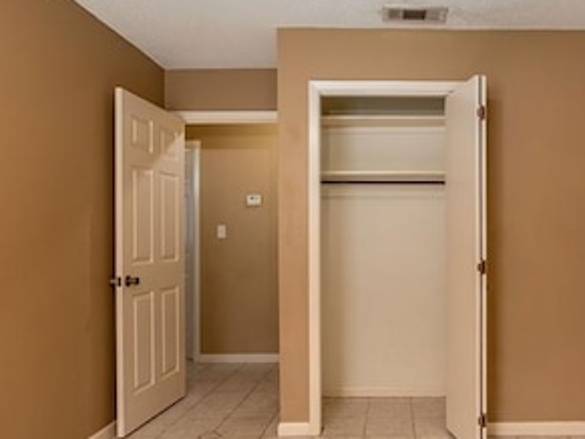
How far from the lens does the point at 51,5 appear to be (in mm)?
2858

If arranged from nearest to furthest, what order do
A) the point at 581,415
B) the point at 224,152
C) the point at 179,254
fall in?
the point at 581,415 → the point at 179,254 → the point at 224,152

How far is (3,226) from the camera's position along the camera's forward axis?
252 cm

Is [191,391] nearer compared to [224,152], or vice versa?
[191,391]

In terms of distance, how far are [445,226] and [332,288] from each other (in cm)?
101

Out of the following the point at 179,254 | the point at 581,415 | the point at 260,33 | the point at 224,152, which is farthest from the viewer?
the point at 224,152

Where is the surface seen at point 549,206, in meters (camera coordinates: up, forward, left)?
(0.08, 2.78, -1.56)

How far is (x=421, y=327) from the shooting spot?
362 cm

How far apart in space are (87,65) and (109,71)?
22cm

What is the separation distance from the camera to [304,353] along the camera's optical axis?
9.90 feet

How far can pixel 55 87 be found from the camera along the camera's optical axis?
2895 millimetres

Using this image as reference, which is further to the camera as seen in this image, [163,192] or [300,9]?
[163,192]

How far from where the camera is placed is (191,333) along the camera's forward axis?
17.1 feet

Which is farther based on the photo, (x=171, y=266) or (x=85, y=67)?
(x=171, y=266)

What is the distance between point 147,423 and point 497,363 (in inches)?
88.9

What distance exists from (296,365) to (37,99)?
191 cm

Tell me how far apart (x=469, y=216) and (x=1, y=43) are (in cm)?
232

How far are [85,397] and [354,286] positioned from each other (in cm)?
180

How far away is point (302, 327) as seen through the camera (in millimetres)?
3016

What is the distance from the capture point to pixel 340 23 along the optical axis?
2.99 m

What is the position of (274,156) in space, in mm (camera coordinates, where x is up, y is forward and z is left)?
(605, 5114, 101)

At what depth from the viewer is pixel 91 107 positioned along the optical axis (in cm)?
318

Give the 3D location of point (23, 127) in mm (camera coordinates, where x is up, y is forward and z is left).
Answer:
(410, 2671, 1181)
